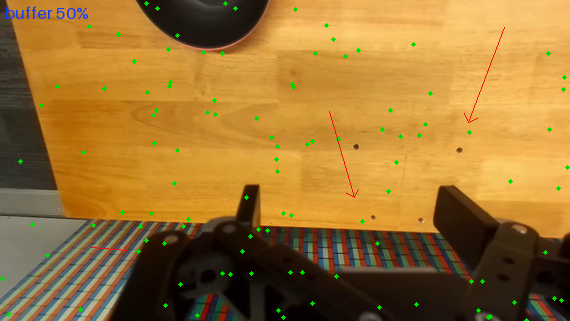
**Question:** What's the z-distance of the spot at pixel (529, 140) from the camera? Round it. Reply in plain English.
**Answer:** Somewhere near 50 cm.

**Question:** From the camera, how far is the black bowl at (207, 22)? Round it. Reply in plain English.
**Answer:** 43 cm from the camera.

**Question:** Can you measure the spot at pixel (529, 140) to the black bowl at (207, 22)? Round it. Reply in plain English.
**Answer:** Estimated: 51 cm.

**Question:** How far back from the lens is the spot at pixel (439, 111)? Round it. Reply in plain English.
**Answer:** 49 cm.

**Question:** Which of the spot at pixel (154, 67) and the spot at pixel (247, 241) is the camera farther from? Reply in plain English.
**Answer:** My answer is the spot at pixel (154, 67).

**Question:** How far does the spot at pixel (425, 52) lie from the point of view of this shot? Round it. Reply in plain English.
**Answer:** 46 cm from the camera.

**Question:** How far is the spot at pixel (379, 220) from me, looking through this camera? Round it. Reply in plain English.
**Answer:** 57 cm.

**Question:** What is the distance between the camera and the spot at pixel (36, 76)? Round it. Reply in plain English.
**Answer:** Somewhere near 52 cm.

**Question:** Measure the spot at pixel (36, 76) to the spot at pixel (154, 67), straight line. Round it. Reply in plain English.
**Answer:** It's about 20 cm.

